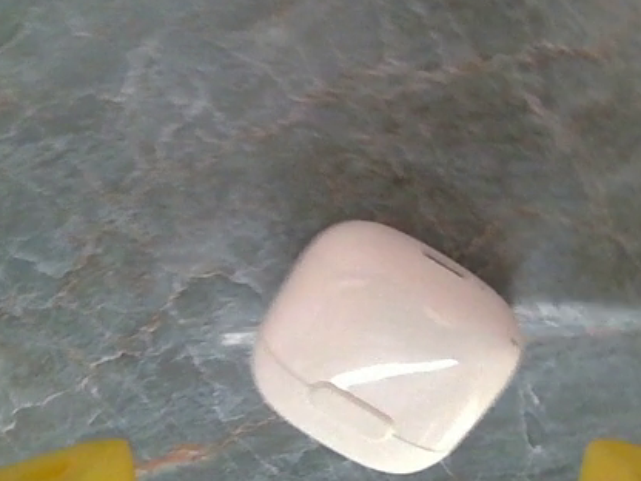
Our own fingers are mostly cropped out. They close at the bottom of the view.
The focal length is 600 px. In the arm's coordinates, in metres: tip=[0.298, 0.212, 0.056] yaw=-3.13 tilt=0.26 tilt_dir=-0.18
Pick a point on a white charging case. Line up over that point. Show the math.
White charging case: pixel (387, 347)
Going straight down, the gripper lands at: (381, 398)
Offset right in the image ~ 0.000 m
Offset up in the image ~ 0.010 m
Image right, in the arm's axes = (cos(yaw), sin(yaw)) = (cos(-3.13), sin(-3.13)) = (-1.000, -0.012)
Image up, in the arm's axes = (-sin(yaw), cos(yaw)) = (0.012, -1.000)
Move = offset right * image right + offset up * image up = 0.000 * (-1.000, -0.012) + 0.010 * (0.012, -1.000) = (0.000, -0.010) m
Target = tip + move = (0.298, 0.212) + (0.000, -0.010) = (0.298, 0.202) m
Distance to move = sqrt(0.000**2 + (-0.010)**2) = 0.010 m
Lined up already (within 0.02 m)? 0.010 < 0.02, so yes
